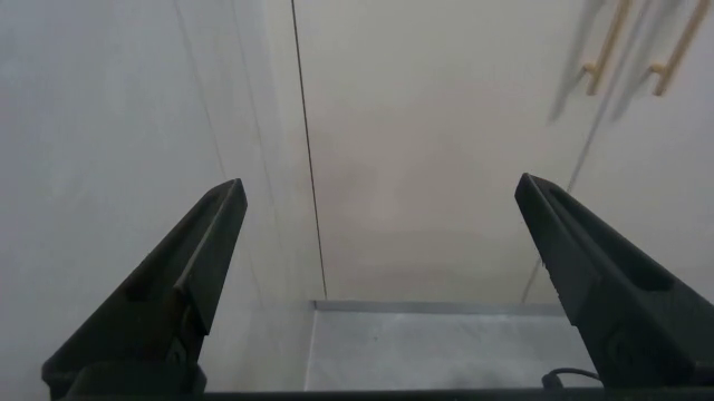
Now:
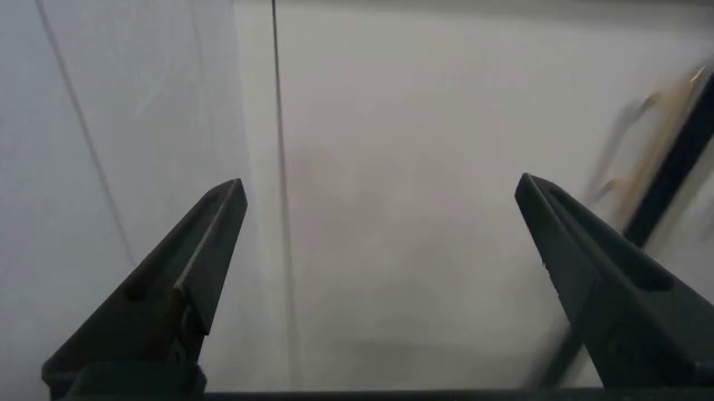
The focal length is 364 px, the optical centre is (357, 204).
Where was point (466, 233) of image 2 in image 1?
[462, 132]
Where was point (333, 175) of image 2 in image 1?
[344, 84]
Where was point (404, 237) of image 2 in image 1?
[408, 140]
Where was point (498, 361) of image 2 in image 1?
[499, 261]
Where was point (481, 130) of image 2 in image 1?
[467, 32]
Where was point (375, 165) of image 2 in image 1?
[379, 72]
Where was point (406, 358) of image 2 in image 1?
[418, 262]
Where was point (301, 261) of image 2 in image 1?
[322, 169]
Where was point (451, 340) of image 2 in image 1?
[456, 241]
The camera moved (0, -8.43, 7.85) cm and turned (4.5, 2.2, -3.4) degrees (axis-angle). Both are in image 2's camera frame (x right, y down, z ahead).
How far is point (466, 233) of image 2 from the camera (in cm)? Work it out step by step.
Match in image 1: (462, 132)
Lens distortion: small
With the camera's turn undone = (462, 132) rotated by (-4.5, -2.2, 3.4) degrees = (449, 168)
Parallax in y = 168 − 233 = -65 px
Pixels from centre = 168 − 204 = -36 px
Depth = (focal length × move down − pixels from centre × move ahead) ÷ parallax = (364 × (-8.43) − (-36) × 7.85) ÷ (-65) = (-3068.52 − (-282.6)) ÷ (-65) = -2785.92 ÷ (-65) = 42.9 cm
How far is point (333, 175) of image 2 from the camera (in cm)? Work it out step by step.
Match in image 1: (344, 84)
Lens distortion: small
With the camera's turn undone = (344, 84) rotated by (-4.5, -2.2, 3.4) degrees = (337, 114)
Parallax in y = 114 − 175 = -61 px
Pixels from centre = 114 − 204 = -90 px
Depth = (focal length × move down − pixels from centre × move ahead) ÷ parallax = (364 × (-8.43) − (-90) × 7.85) ÷ (-61) = (-3068.52 − (-706.5)) ÷ (-61) = -2362.02 ÷ (-61) = 38.7 cm
